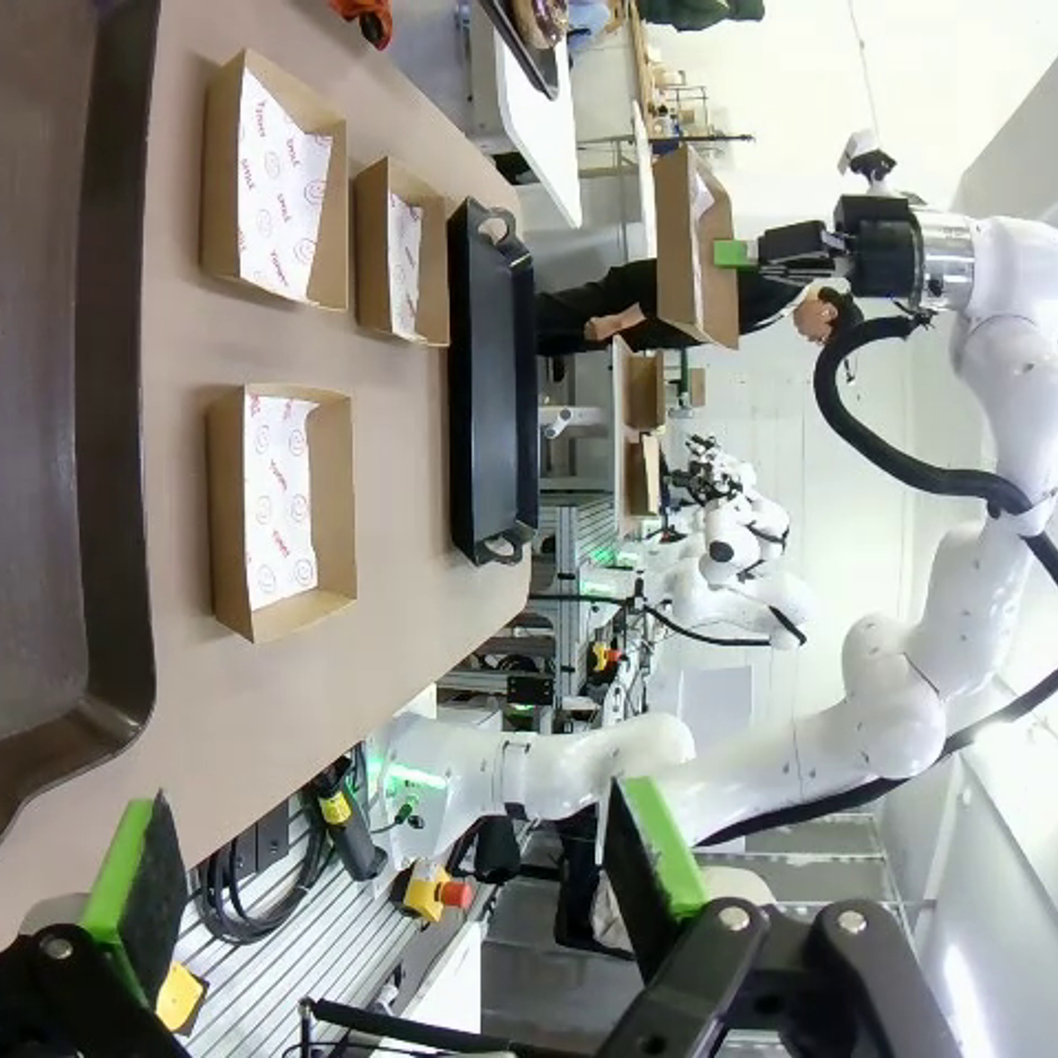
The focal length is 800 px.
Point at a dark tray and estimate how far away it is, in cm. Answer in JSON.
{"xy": [494, 430], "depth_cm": 92.8}
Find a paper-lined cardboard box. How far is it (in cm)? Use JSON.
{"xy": [395, 292], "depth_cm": 64.7}
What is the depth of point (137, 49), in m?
0.314
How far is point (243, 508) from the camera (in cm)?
42.8
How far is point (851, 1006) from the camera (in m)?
0.077
